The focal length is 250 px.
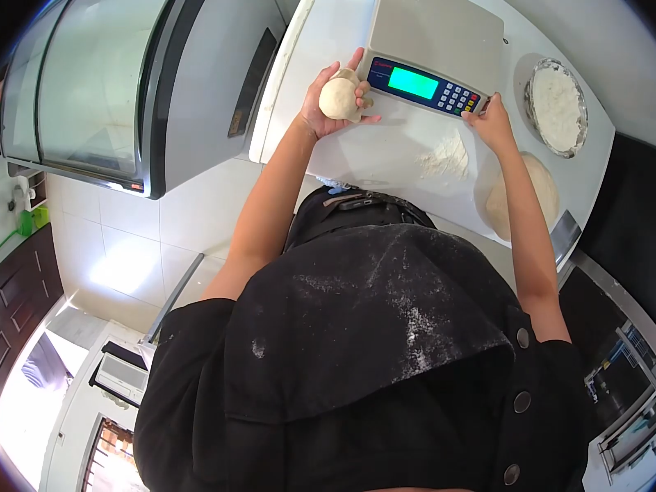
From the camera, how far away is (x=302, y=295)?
144 mm

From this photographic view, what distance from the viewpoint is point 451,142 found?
387 mm

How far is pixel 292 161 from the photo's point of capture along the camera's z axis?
0.33m

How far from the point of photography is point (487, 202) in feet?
1.43

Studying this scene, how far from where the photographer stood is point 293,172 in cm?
33.4

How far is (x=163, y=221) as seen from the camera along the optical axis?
4.325 feet

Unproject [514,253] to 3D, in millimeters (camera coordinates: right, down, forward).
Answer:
(271, 6, 292)

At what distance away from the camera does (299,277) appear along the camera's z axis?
0.15 m

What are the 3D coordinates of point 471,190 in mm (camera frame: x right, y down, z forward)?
(281, -113, 430)

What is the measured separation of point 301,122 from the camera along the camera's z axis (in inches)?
13.30

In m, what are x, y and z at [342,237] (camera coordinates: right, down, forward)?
(0.010, -0.005, 0.169)

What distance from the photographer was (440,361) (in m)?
0.08

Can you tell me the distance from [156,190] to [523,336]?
0.67 metres
